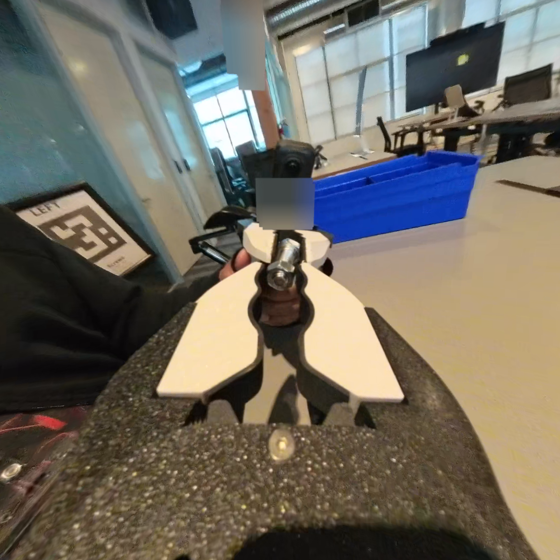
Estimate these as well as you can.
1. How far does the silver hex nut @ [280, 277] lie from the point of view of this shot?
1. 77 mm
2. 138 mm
2. 138 mm
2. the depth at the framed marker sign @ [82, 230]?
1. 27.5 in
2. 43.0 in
1. 27.5 in
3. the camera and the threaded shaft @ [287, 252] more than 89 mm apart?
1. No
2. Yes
2. Yes
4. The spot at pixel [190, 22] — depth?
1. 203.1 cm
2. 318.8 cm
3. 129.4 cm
2. 318.8 cm
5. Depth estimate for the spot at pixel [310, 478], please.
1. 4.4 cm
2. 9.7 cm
1. 4.4 cm
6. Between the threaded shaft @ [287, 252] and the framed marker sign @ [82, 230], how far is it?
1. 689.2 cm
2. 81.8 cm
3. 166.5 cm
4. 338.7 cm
2. 81.8 cm
